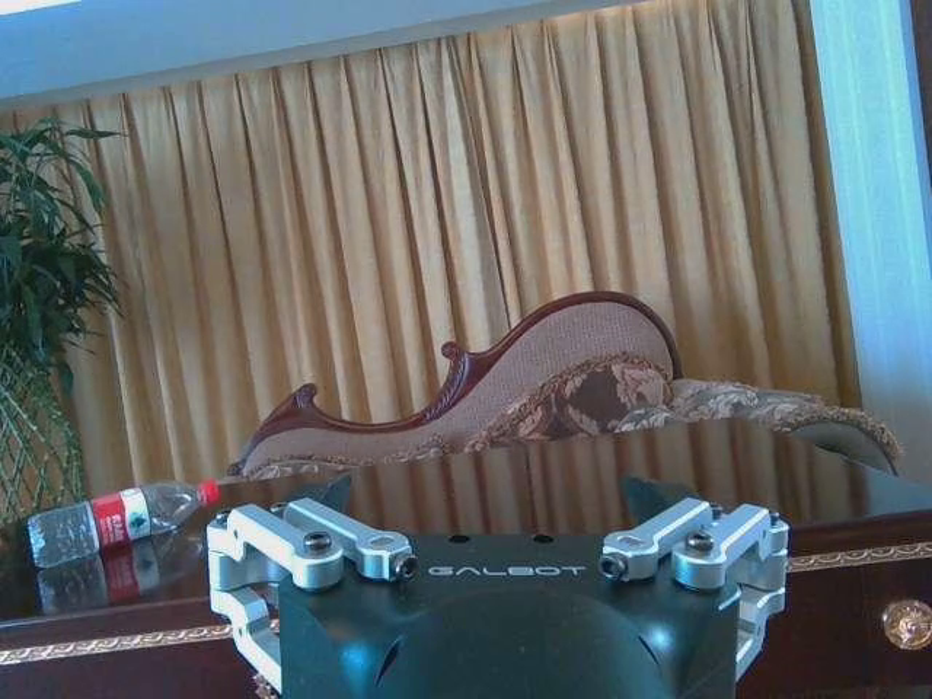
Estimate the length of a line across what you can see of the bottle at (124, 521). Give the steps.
True span ~ 6.2 cm
Edges: (117, 493), (130, 541)
Apparent span = sqrt((130 - 117)**2 + (541 - 493)**2) = 50 px
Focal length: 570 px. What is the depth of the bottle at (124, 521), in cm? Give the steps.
Distance = focal length * true span / apparent span = 570 * 6.2 / 50 = 70.7 cm
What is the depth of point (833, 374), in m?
2.503
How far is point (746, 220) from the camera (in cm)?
247.8
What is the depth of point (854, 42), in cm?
191.1
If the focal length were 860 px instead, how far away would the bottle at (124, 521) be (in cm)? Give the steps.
Distance = focal length * true span / apparent span = 860 * 6.2 / 50 = 106.6 cm
